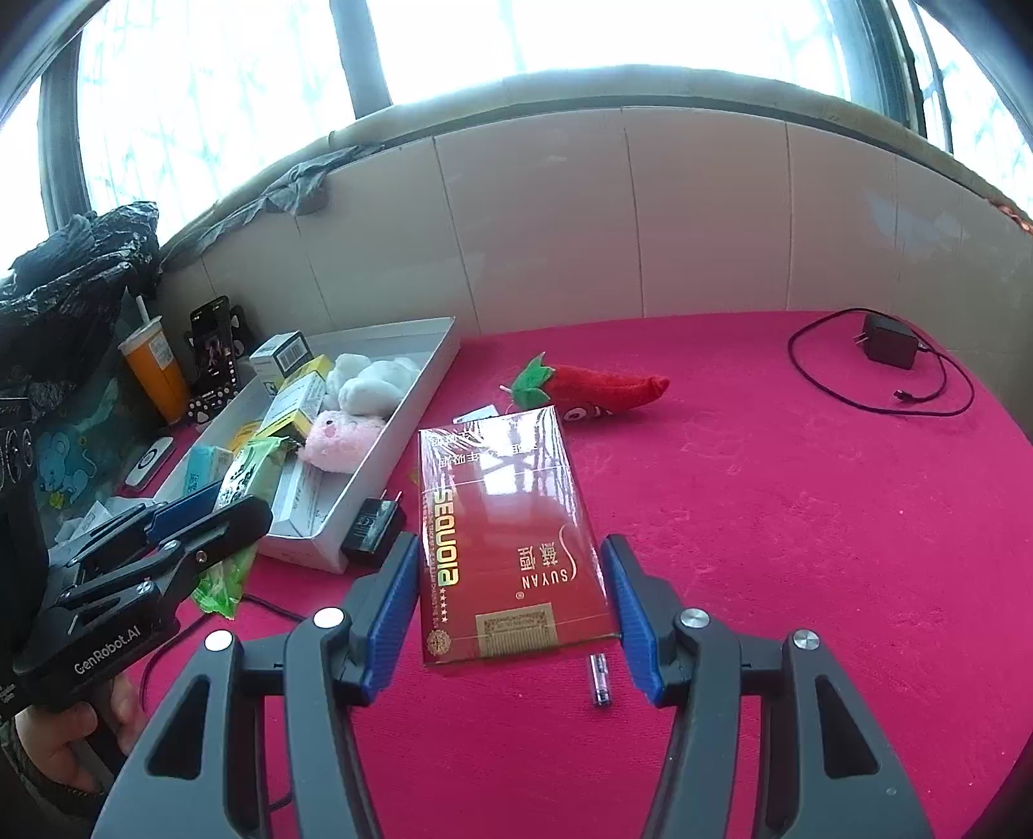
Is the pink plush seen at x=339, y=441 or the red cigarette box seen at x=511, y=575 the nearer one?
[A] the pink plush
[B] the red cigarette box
B
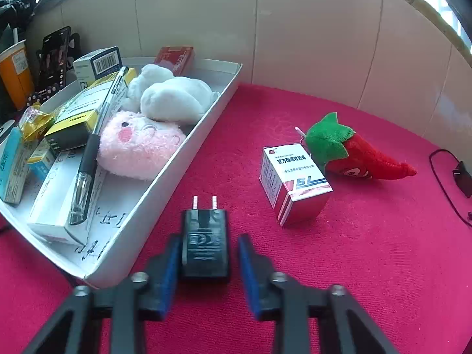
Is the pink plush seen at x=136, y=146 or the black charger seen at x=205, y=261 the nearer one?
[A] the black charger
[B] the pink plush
A
